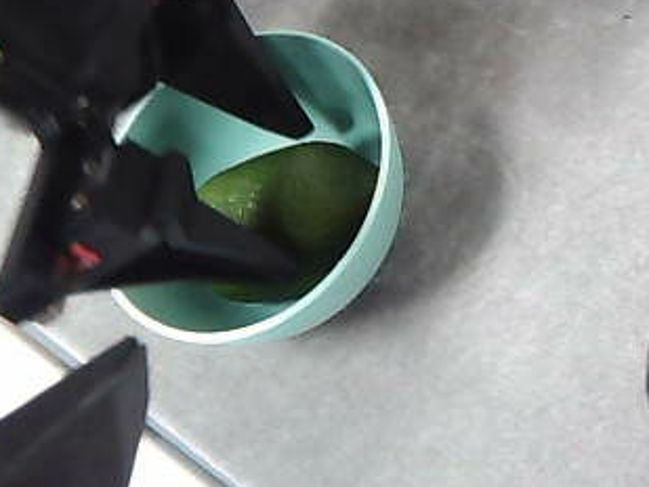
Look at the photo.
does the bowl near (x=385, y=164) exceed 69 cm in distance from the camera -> No
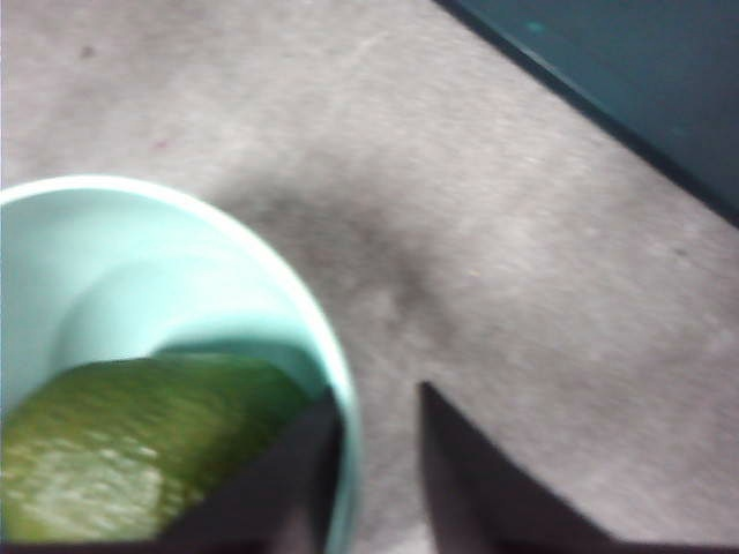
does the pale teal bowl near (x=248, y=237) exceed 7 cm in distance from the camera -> Yes
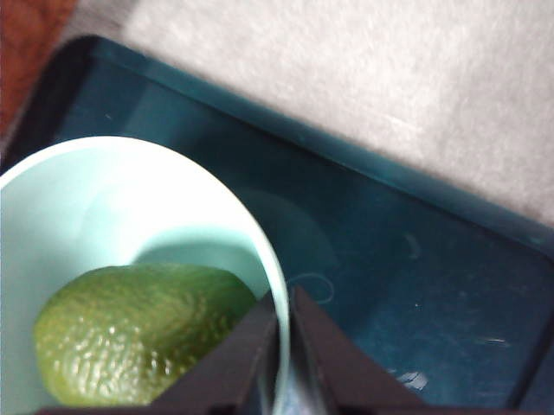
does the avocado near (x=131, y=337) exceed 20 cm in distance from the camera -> No
